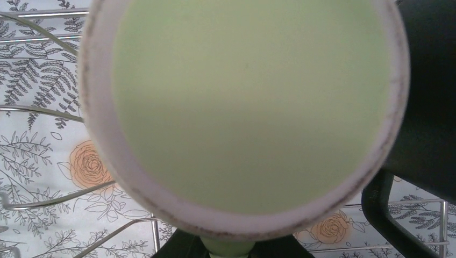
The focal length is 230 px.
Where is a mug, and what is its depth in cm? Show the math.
Location: (244, 93)
Edge pixels: (84, 120), (401, 120)
Apparent size = 401 - 84 = 317 px
Actual size ≈ 7.1 cm
Distance from the camera = focal length * actual size / apparent size = 230 * 7.1 / 317 = 5.2 cm
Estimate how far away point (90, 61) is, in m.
0.05
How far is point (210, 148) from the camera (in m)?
0.05
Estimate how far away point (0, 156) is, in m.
0.17
